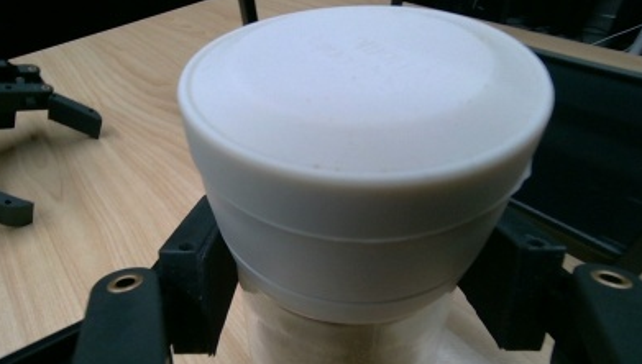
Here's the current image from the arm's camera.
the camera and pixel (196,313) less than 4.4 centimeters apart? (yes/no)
No
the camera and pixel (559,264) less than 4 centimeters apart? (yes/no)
No
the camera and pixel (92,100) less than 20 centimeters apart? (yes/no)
No
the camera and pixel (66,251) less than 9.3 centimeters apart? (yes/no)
No
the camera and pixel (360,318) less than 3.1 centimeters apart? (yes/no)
No
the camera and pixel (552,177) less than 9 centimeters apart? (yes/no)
No
